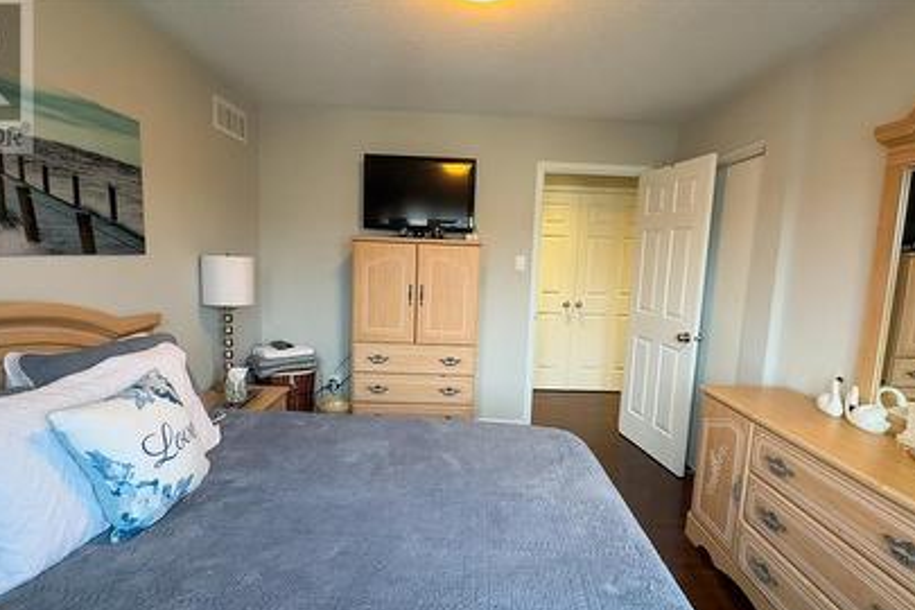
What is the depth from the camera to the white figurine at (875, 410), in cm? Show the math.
Opposite edges: (845, 404), (907, 404)
True span across the view ≈ 22.8 cm
Span in the image = 907 - 845 = 62 px
Focal length ≈ 480 px
Depth = focal length · true span / span in the image = 480 · 22.8 / 62 = 176.5 cm
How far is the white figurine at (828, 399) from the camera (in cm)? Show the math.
Opposite edges: (835, 376), (835, 417)
True span across the view ≈ 16.7 cm
Span in the image = 417 - 376 = 41 px
Depth = focal length · true span / span in the image = 480 · 16.7 / 41 = 195.5 cm
